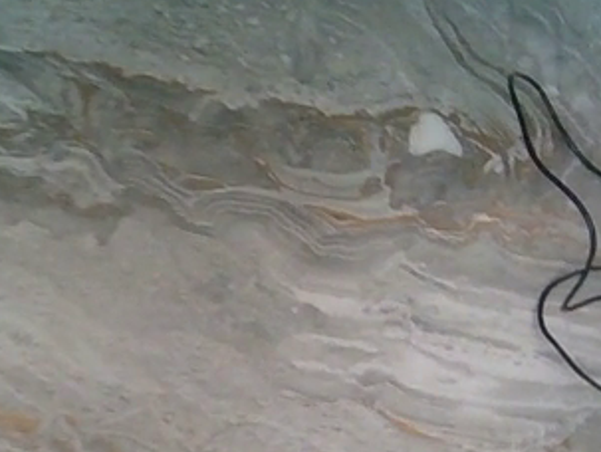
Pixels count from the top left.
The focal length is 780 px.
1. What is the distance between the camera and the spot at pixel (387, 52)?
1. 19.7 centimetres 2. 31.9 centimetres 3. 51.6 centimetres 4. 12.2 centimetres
2.
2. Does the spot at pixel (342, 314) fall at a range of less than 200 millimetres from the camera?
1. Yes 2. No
2.
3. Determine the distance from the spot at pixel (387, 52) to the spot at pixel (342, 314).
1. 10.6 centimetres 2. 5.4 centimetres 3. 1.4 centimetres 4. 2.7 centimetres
1.
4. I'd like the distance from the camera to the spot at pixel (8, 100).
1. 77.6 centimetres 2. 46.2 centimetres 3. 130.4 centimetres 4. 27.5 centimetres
4.
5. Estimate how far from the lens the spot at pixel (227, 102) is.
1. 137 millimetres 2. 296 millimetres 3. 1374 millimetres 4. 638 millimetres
2.
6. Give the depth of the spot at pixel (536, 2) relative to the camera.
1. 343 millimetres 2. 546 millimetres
1.
